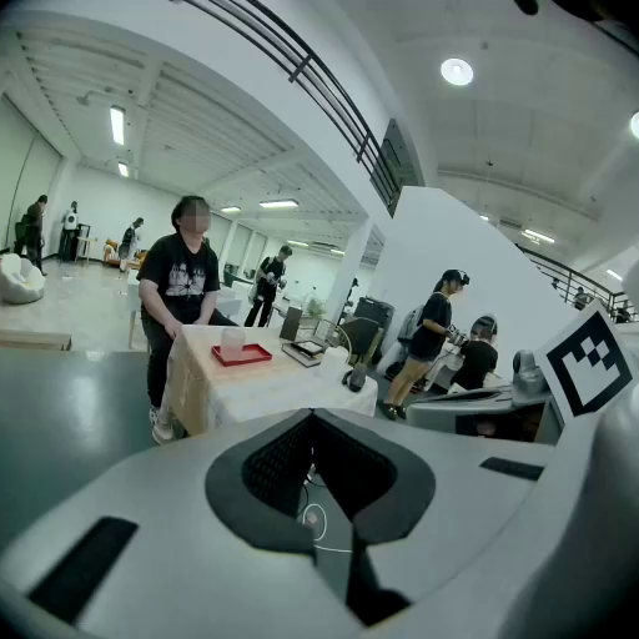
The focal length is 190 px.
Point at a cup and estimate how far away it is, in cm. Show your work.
Location: (231, 342)
Opposite edges: (232, 327), (232, 360)
Size in pixels = 360 − 327 = 33 px
Physical size ≈ 10.1 cm
Distance from the camera = focal length × physical size ÷ size in pixels = 190 × 10.1 ÷ 33 = 58.2 cm
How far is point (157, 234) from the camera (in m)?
4.061
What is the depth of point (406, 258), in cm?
325.2
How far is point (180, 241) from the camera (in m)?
0.905
